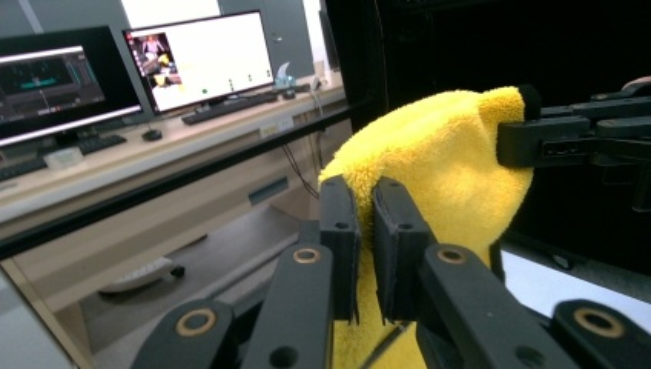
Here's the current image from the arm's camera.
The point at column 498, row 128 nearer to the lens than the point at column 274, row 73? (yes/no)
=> Yes.
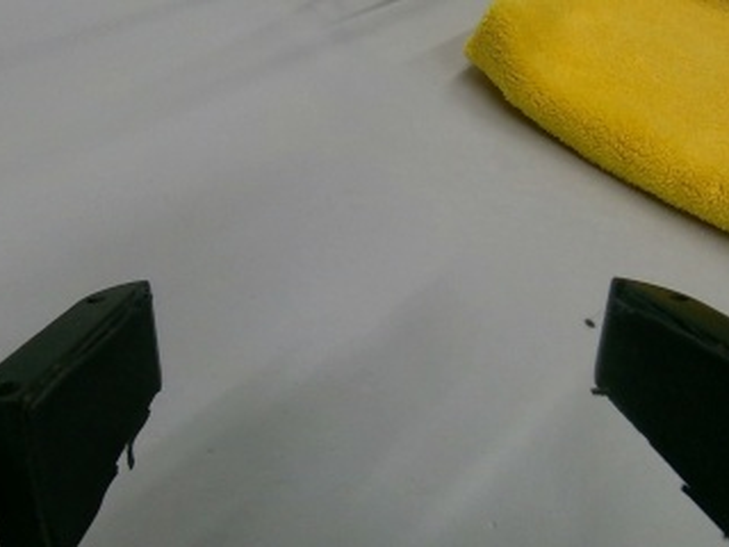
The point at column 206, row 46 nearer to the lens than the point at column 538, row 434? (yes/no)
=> No.
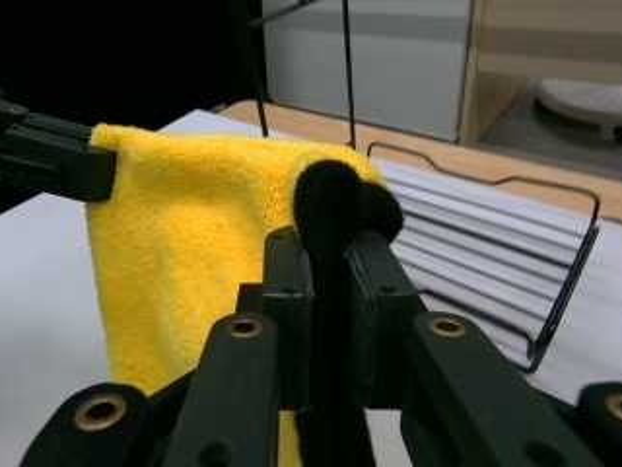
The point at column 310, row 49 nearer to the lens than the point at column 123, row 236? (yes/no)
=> No.
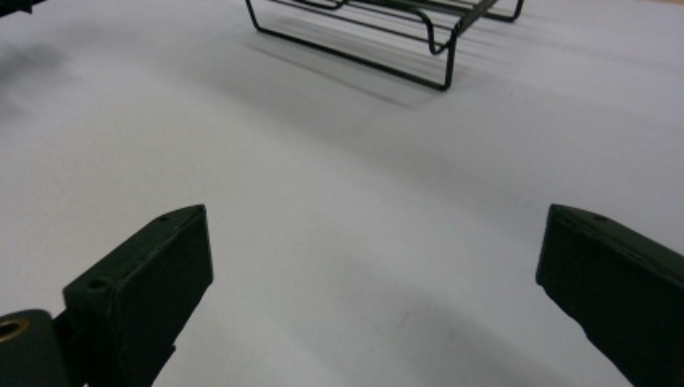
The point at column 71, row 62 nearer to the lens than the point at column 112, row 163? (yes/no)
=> No.
